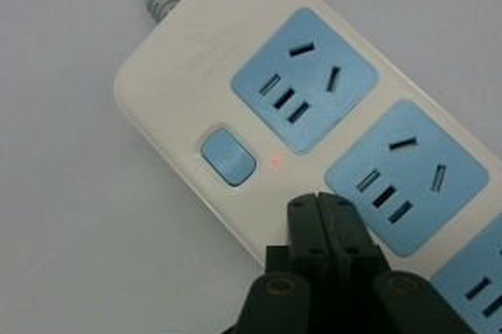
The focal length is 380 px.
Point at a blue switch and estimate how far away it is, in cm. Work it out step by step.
Position in the image: (227, 156)
Edge pixels: (208, 137), (248, 177)
Apparent size = √((248 - 208)² + (177 - 137)²) = 57 px
True size ≈ 1.9 cm
Depth = focal length · true size / apparent size = 380 · 1.9 / 57 = 12.7 cm
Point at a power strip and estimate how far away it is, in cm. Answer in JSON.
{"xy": [272, 108], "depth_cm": 11.6}
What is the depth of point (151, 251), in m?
0.152
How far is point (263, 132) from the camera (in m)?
0.116
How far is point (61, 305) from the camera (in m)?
0.157
